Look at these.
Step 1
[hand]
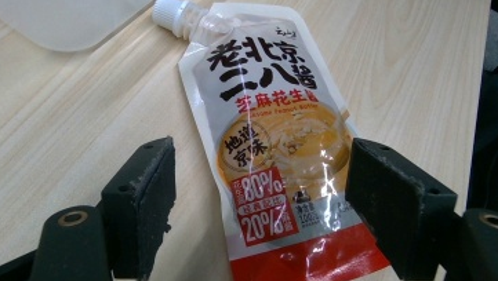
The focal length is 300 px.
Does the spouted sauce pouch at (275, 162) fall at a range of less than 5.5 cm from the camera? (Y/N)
N.
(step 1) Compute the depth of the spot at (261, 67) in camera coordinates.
15.6 cm.
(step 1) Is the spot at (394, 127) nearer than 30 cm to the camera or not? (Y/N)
Y.
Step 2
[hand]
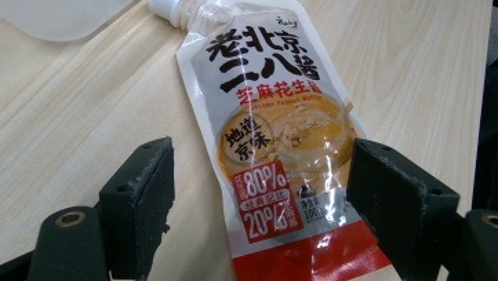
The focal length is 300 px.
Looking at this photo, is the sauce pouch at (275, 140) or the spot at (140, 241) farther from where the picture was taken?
The sauce pouch at (275, 140).
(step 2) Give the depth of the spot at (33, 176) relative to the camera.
11.9 cm.
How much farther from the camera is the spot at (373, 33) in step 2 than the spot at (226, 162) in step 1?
7.1 cm.
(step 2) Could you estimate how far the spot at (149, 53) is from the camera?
15.7 cm.
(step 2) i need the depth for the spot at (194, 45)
15.6 cm.
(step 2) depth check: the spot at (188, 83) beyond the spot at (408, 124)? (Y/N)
N.
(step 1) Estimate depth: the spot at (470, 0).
27.3 cm.
